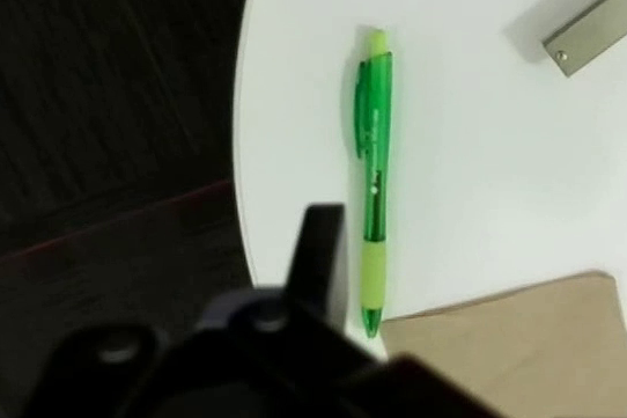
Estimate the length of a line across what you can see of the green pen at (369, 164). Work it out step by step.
Real span ≈ 13.3 cm
Opposite edges: (365, 331), (374, 30)
Span in pixels = √((374 − 365)² + (331 − 30)²) = 301 px
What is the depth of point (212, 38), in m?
1.02
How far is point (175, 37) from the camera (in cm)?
101.7
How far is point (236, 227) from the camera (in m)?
1.09
